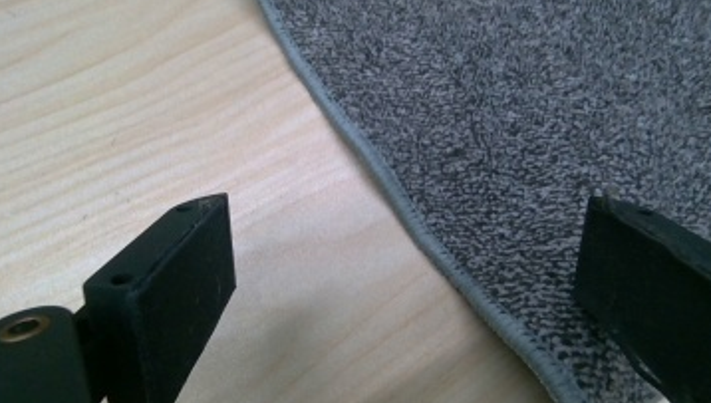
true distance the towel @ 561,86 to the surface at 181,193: 0.135 m
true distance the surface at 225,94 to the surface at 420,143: 0.071 m
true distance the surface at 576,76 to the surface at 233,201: 0.128 m
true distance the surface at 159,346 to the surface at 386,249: 0.072 m
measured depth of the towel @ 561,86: 0.151 m
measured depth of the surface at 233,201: 0.136 m
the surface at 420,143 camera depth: 0.143 m
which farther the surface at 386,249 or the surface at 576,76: the surface at 576,76
